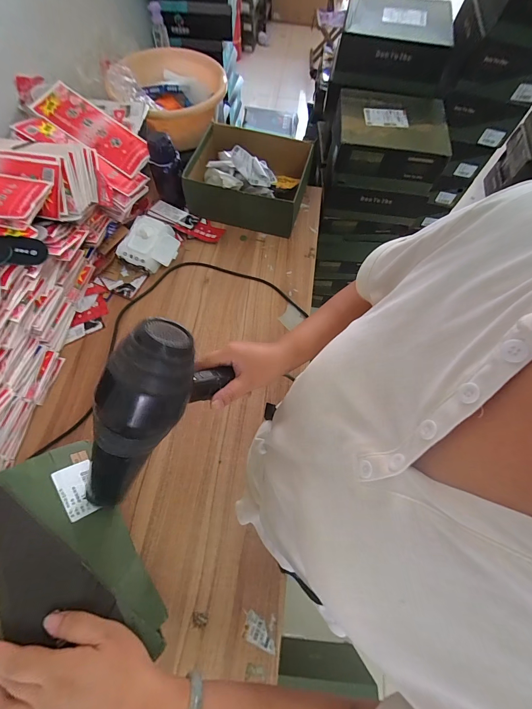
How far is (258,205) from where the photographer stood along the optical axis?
32.46 inches

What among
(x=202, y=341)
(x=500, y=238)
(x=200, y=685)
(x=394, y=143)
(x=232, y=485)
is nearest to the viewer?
(x=500, y=238)

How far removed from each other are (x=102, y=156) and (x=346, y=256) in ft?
3.085

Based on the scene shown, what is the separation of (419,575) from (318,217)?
973mm

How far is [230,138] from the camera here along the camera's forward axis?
0.924 m

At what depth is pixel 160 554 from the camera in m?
0.590

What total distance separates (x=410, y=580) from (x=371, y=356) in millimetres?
156

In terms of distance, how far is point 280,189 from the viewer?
924mm

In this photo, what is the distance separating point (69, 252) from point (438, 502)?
0.830 meters

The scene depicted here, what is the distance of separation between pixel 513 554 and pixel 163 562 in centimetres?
62.0

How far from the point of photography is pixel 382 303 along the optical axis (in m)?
0.293

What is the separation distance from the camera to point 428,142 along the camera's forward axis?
0.893 m

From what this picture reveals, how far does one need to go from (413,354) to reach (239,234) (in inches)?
31.72

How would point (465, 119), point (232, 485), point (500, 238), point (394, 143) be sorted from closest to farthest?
point (500, 238) → point (232, 485) → point (394, 143) → point (465, 119)

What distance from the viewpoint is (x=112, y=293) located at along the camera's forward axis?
821 millimetres

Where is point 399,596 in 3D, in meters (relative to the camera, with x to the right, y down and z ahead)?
(0.081, 0.147, 0.186)

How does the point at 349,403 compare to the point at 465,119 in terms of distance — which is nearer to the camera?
the point at 349,403

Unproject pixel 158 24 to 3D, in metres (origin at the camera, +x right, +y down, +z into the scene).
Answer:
(-0.430, -1.326, 1.223)

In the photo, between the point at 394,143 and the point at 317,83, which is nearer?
the point at 394,143

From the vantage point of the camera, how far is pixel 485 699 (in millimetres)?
147

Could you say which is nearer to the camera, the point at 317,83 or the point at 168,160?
the point at 168,160

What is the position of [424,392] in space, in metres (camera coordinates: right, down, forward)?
(0.109, 0.026, 0.209)

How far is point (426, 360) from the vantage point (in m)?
0.219
